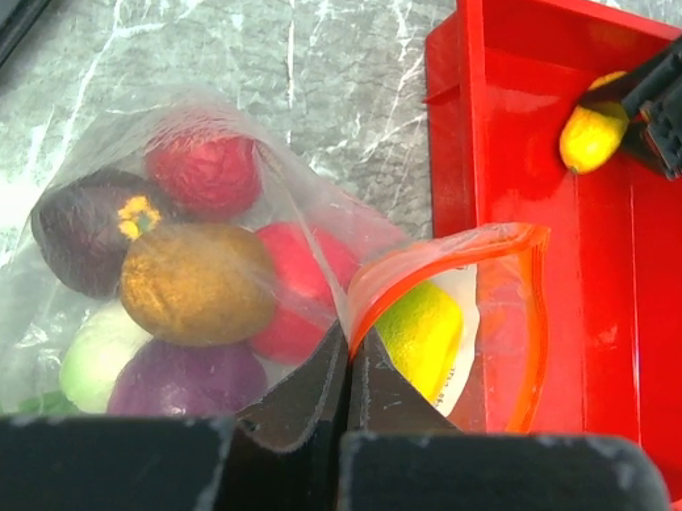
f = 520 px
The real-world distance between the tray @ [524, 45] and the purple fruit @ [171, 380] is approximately 38.3 cm.
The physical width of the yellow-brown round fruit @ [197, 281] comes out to 7.1 cm.
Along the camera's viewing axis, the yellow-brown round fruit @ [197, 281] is 23.7 cm out.
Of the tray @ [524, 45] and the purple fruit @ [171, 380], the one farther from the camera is the tray.
